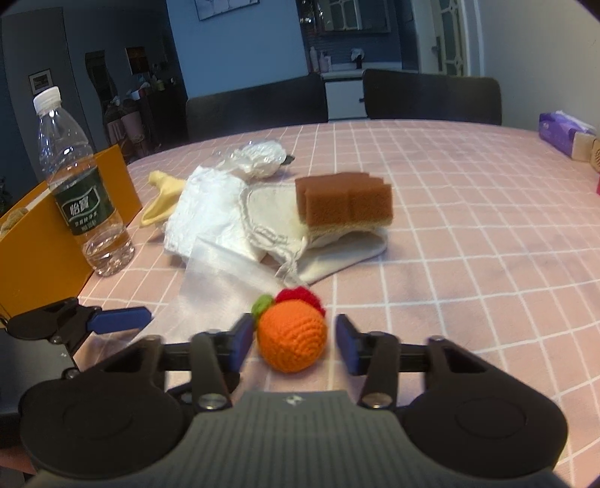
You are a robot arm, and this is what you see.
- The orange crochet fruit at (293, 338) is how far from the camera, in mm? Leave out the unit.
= 128
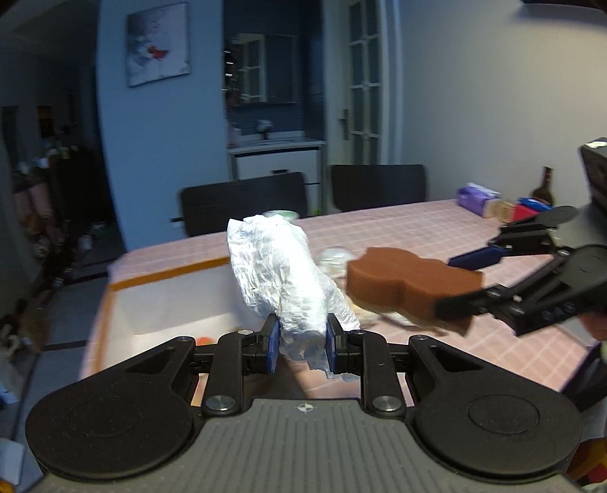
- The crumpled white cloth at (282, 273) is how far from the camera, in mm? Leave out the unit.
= 164
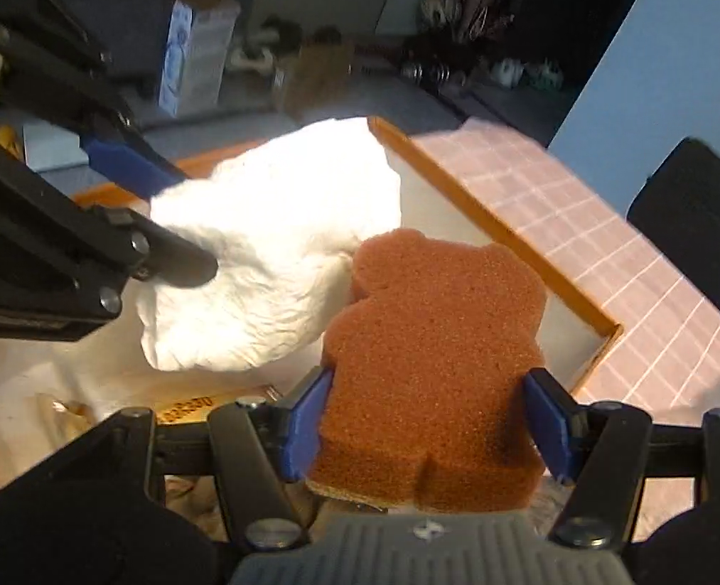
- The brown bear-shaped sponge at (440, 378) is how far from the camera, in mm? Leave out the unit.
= 140
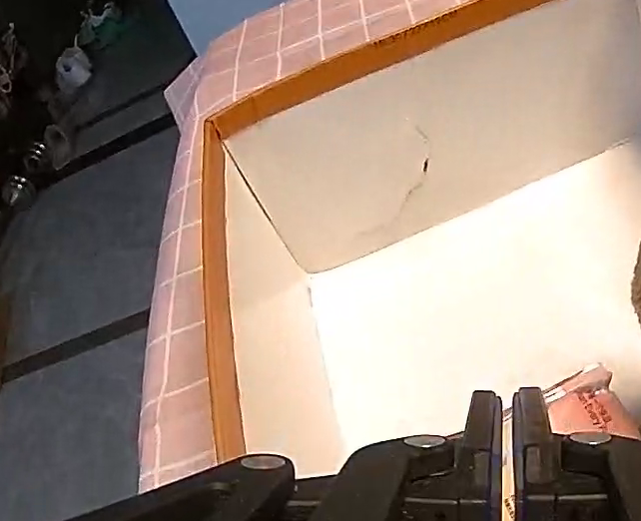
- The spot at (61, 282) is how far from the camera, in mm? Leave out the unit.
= 2002
